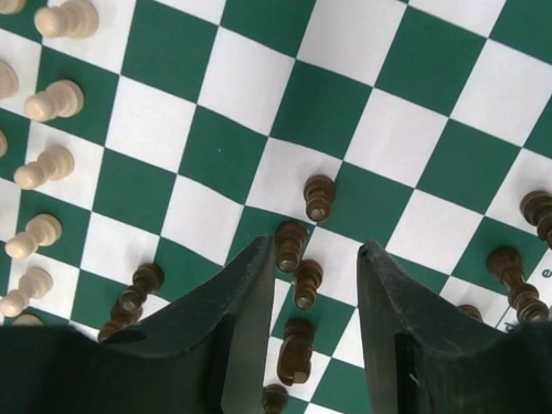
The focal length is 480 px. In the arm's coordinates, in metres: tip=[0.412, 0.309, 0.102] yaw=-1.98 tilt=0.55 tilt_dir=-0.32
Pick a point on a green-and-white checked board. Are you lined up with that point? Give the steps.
Green-and-white checked board: at (361, 49)
Where the gripper would land: (325, 168)
Gap right in the image ≈ 0.016 m
Gap up in the image ≈ 0.055 m
Image right, in the arm's axes = (cos(yaw), sin(yaw)) = (cos(-1.98), sin(-1.98)) = (-0.398, -0.917)
Image up, in the arm's axes = (-sin(yaw), cos(yaw)) = (0.917, -0.398)
Move = gap right × image right + gap up × image up = 0.016 × (-0.398, -0.917) + 0.055 × (0.917, -0.398) = (0.044, -0.037) m
New position = tip + move = (0.412, 0.309) + (0.044, -0.037) = (0.456, 0.272) m
Distance to move = √(0.044² + (-0.037)²) = 0.057 m
Lined up (within 0.02 m)? 0.057 ≥ 0.02, so no
